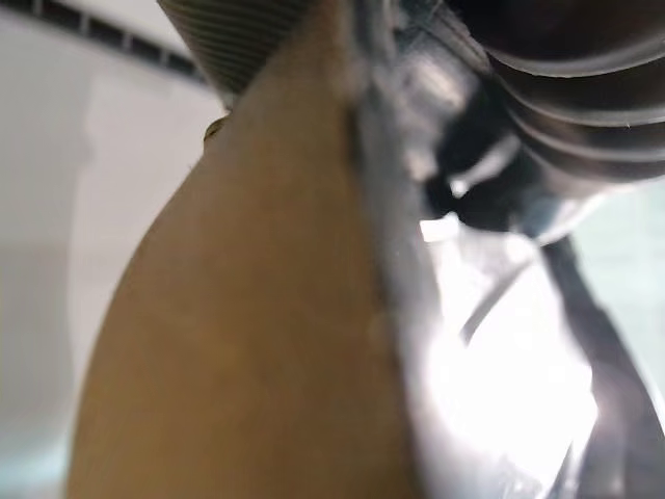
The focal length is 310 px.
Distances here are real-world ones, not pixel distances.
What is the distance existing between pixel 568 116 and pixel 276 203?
2.67 inches

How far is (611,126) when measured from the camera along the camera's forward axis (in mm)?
69

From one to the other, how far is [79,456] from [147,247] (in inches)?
1.53

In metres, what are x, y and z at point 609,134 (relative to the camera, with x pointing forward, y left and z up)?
(0.077, -0.066, 0.031)

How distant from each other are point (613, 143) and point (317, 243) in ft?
0.273

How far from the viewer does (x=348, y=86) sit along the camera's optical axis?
5.2 cm

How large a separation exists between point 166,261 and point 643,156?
4.46 inches

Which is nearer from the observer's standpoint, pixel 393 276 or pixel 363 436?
pixel 363 436

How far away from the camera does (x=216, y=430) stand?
0.144ft

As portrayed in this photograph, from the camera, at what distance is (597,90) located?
60 mm

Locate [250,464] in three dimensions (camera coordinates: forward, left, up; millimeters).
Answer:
(41, 12, -26)

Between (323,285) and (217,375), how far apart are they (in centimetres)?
2.1

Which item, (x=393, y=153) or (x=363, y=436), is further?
(x=393, y=153)

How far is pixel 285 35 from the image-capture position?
61mm

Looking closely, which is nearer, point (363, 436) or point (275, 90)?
point (363, 436)

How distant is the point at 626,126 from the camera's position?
6.9 cm

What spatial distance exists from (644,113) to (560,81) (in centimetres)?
1.6

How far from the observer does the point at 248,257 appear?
0.170 feet

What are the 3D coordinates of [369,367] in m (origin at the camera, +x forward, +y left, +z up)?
(0.040, -0.004, -0.014)

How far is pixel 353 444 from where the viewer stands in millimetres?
38

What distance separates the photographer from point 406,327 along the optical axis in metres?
0.065
